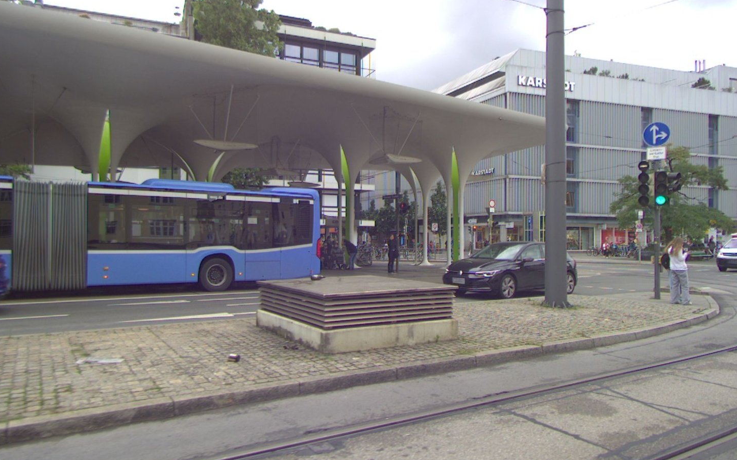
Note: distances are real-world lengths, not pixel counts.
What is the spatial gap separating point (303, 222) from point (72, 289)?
6.73 m

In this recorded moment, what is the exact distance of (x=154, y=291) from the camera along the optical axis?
12501 mm

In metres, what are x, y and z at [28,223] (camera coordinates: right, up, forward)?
(-8.22, 0.16, 11.59)

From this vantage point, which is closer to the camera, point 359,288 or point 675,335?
point 359,288

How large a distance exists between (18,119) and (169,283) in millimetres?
13008

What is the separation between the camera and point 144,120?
727 inches

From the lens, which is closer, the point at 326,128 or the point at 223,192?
the point at 223,192

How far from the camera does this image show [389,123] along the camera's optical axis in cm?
2413

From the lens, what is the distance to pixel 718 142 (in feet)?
231

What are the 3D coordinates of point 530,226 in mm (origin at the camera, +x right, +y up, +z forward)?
(16771, 342, 53896)

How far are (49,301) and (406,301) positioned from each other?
7.86 meters

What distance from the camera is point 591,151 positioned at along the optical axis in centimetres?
6264

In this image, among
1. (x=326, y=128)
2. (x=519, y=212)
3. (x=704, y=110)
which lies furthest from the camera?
(x=704, y=110)

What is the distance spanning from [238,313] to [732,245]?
31.1 meters

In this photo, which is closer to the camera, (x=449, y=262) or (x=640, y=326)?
(x=640, y=326)

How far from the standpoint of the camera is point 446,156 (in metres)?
25.4

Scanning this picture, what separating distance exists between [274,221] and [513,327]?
9885 mm

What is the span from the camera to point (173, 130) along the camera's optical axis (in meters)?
22.5

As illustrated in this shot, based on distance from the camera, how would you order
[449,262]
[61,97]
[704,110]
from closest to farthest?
1. [61,97]
2. [449,262]
3. [704,110]

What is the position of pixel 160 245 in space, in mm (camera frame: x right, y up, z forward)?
(-5636, -386, 13197)

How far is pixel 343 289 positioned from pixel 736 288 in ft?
49.1

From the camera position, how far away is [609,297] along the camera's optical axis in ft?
38.2

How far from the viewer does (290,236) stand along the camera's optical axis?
15510 millimetres
